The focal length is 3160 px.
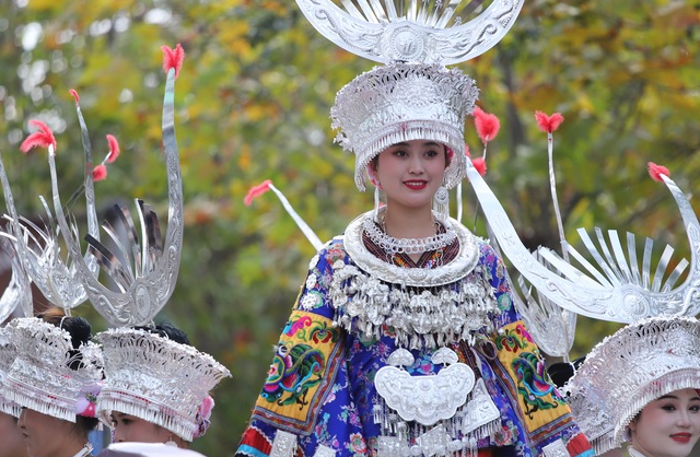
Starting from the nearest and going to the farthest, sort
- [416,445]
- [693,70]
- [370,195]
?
[416,445] < [693,70] < [370,195]

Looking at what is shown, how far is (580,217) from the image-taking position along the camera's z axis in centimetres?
1944

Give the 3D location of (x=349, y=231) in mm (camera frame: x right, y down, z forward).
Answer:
(-2, 9, 10743)

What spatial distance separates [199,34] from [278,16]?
337 cm

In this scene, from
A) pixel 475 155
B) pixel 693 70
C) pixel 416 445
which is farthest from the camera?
pixel 475 155

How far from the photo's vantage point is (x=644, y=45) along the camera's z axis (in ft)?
61.4

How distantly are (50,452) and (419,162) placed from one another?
224cm

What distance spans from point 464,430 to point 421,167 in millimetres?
895

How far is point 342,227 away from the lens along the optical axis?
2452 centimetres

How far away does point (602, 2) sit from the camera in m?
18.3

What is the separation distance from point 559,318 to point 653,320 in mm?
1367

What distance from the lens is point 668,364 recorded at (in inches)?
426

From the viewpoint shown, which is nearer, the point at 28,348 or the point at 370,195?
the point at 28,348

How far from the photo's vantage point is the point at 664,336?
431 inches

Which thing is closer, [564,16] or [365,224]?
[365,224]

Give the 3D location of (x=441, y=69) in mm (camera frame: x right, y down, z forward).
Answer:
(309, -539, 10685)

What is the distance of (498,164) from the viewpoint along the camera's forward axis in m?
19.8

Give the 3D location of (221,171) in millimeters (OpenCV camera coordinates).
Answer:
(-1034, -462, 25434)

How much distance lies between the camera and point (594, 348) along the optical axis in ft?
37.8

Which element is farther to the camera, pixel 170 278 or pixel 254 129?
pixel 254 129

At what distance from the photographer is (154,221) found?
10491 mm

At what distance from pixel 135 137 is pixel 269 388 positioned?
13.9 meters

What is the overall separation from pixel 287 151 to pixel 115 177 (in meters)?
2.33
